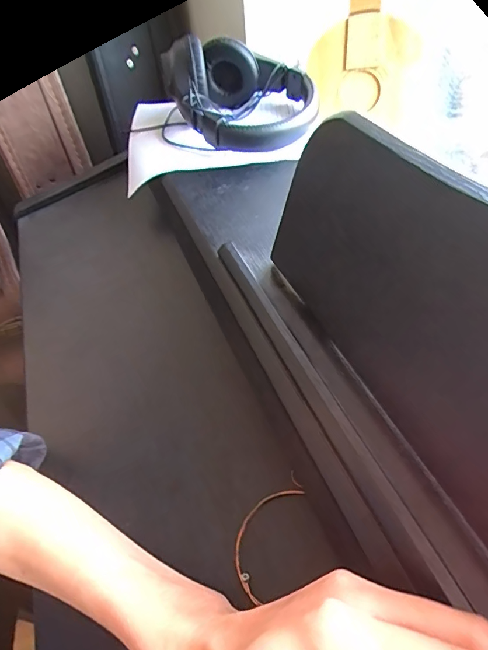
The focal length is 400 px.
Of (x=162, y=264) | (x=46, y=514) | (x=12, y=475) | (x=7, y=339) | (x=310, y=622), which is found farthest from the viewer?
(x=7, y=339)

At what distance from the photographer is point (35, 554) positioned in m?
0.23

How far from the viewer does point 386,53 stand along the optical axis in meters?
0.54

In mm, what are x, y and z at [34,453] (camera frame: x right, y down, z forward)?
(-169, 103, 327)

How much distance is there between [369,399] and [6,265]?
0.90m

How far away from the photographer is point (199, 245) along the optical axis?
0.38 metres

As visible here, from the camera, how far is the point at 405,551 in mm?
188

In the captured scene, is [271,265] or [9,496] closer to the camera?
[9,496]

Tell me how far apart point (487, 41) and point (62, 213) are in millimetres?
647

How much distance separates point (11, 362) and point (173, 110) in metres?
0.67

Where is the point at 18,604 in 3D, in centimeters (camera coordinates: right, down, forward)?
(-35.0, 43.6, 63.0)

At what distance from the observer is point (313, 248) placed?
0.938 ft

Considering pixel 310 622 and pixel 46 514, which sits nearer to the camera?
pixel 310 622

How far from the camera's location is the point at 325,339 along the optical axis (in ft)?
0.93

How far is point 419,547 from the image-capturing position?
0.608ft

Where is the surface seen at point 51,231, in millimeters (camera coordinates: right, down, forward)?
(-283, -138, 595)

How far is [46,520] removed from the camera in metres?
0.26

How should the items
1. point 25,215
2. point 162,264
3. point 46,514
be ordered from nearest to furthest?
1. point 46,514
2. point 162,264
3. point 25,215

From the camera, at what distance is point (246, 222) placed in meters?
0.38

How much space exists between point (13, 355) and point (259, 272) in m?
0.78

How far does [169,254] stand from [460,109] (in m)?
0.48

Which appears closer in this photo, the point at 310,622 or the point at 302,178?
the point at 310,622

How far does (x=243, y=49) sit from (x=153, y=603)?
0.59 metres
